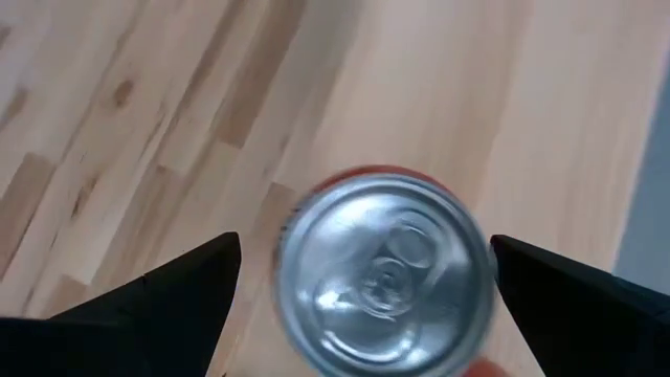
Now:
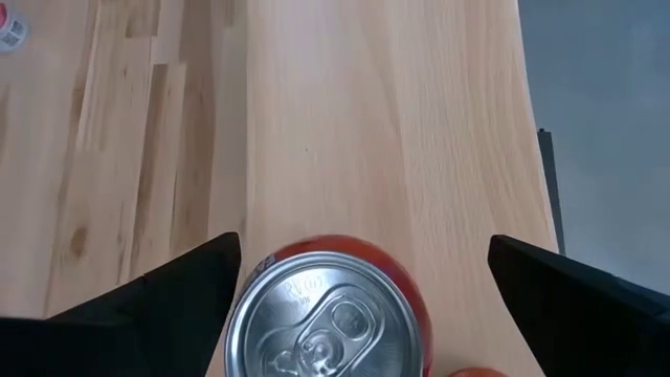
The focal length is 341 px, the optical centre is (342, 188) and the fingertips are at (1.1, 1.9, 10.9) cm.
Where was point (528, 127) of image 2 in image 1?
[631, 162]
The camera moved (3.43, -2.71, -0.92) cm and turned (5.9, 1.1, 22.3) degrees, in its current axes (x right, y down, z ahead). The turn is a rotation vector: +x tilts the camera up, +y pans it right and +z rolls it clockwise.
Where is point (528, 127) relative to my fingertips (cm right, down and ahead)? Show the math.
In image 1: (631, 162)
Lens distortion: small
With the camera's turn undone = (631, 162) rotated by (-5.9, -1.1, -22.3) degrees = (591, 94)
Parallax in x = 591 − 528 = 63 px
Pixels from centre = 591 − 342 = 249 px
Depth = (focal length × move right − pixels from centre × move ahead) ÷ parallax = (341 × 3.43 − 249 × (-0.92)) ÷ 63 = (1169.63 − (-229.08)) ÷ 63 = 1398.71 ÷ 63 = 22.2 cm
Right of the camera = (x − centre x) × depth ÷ focal length = (528 − 342) × 22.2 ÷ 341 = 12.1 cm
Down from the camera = (y − centre y) × depth ÷ focal length = (127 − 188) × 22.2 ÷ 341 = -4.0 cm
Offset = (right, down, depth) − fingertips = (12.1, -4.0, 22.2) − (1.1, 1.9, 10.9) = (11.0, -5.9, 11.3) cm
Between the fingers? no
